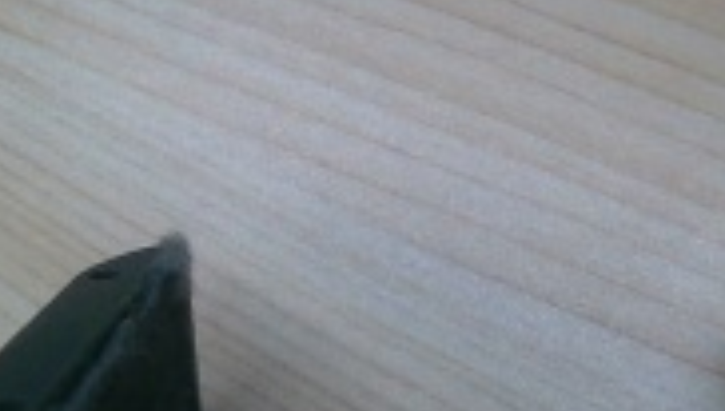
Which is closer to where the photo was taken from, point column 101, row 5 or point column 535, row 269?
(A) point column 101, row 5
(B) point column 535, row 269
B
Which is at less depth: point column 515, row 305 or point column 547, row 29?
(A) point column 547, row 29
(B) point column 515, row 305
B
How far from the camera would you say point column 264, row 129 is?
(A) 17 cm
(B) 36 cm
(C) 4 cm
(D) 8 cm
A
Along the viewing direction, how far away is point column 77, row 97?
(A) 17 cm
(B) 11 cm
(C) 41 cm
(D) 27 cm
A
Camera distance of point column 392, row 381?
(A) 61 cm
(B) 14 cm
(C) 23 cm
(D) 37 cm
B
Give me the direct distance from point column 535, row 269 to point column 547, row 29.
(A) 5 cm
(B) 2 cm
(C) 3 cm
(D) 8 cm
A
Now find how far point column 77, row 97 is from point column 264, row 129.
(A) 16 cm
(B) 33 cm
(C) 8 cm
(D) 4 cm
D
